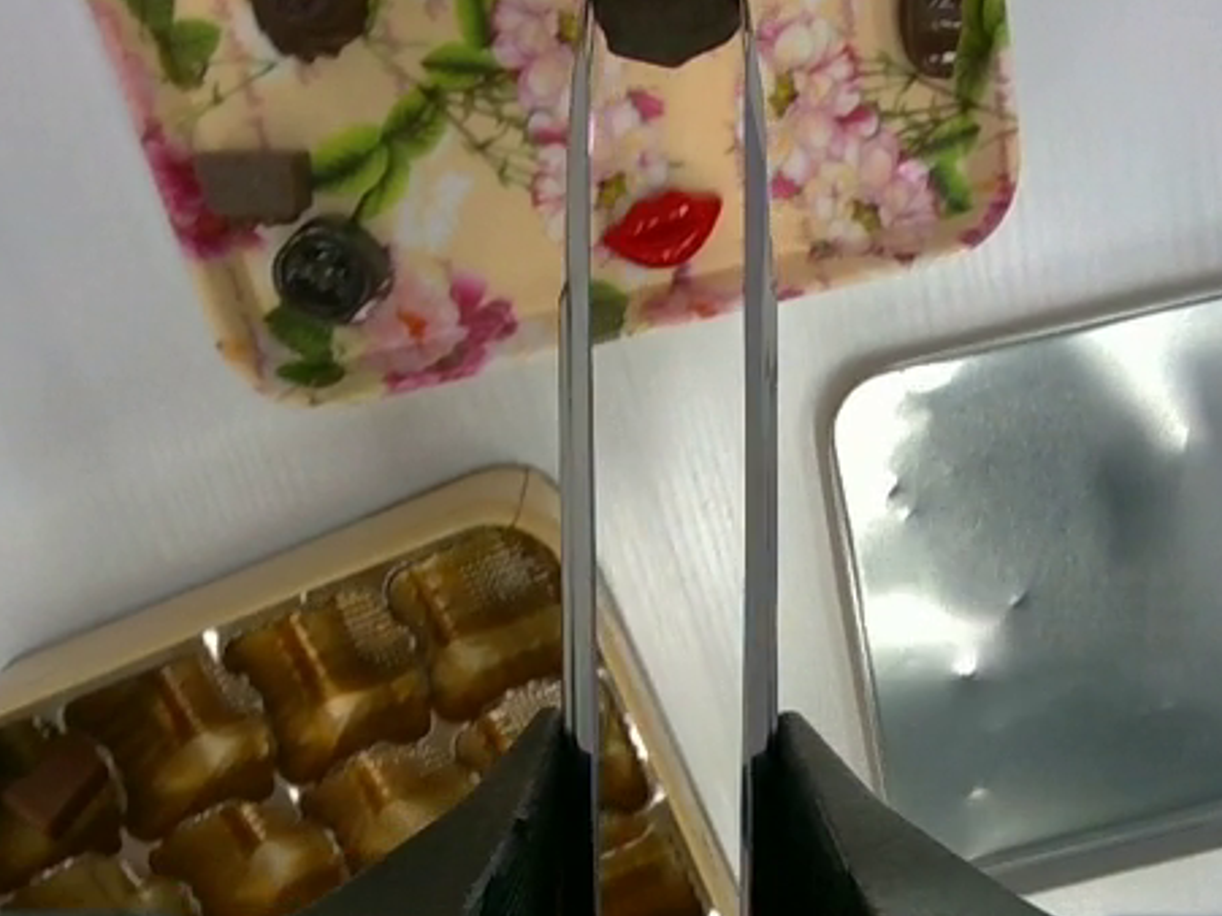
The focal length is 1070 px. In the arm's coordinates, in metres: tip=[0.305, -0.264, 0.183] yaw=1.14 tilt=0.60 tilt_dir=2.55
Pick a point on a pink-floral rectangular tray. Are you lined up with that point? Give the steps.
Pink-floral rectangular tray: pixel (429, 128)
Going straight down, the gripper lands at: (612, 509)
Error right in the image ~ -0.044 m
Error up in the image ~ 0.101 m
Image right, in the arm's axes = (cos(yaw), sin(yaw)) = (cos(1.14), sin(1.14)) = (0.418, 0.909)
Image up, in the arm's axes = (-sin(yaw), cos(yaw)) = (-0.909, 0.418)
Move = error right * image right + error up * image up = -0.044 * (0.418, 0.909) + 0.101 * (-0.909, 0.418) = (-0.110, 0.002) m
Target = tip + move = (0.305, -0.264) + (-0.110, 0.002) = (0.195, -0.262) m
Length of the move = sqrt((-0.110)**2 + 0.002**2) = 0.110 m
Lined up (within 0.02 m)? 0.110 >= 0.02, so no
